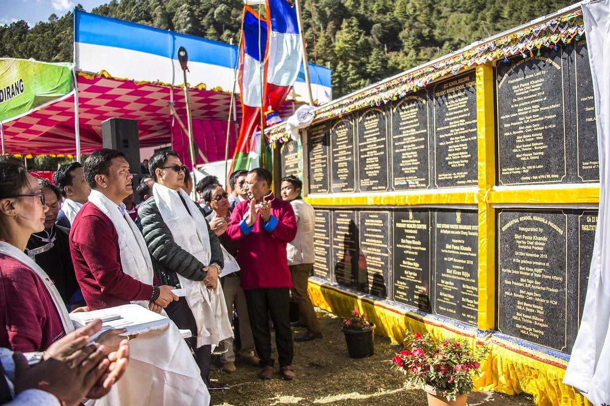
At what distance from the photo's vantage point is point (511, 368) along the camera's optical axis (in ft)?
10.6

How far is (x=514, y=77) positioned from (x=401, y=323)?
2524mm

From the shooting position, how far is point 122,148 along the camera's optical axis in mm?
4887

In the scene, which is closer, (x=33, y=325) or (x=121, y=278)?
(x=33, y=325)

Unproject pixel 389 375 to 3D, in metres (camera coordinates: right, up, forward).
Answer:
(0.74, -1.52, 3.79)

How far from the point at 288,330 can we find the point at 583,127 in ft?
9.13

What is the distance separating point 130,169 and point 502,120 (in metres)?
4.01

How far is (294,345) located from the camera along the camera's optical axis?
4.73 metres

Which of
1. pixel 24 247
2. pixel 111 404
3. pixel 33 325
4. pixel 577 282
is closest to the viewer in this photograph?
pixel 33 325

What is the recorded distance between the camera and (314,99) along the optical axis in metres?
10.4

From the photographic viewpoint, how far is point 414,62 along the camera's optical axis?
4725 centimetres

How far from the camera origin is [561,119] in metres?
2.96

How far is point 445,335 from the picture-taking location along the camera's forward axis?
3814 millimetres

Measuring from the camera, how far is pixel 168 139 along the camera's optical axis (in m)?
14.1

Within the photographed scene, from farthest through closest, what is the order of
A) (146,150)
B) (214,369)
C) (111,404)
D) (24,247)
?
1. (146,150)
2. (214,369)
3. (111,404)
4. (24,247)

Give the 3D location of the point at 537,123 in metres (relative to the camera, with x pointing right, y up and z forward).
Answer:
(1.71, 0.59, 3.14)

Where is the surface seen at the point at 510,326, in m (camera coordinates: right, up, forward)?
(1.62, -0.98, 3.38)

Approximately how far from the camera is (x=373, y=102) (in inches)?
185

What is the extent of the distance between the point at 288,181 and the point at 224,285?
1398 mm

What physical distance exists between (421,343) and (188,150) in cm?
832

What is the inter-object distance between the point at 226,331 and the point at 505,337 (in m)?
2.19

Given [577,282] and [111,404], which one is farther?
[577,282]
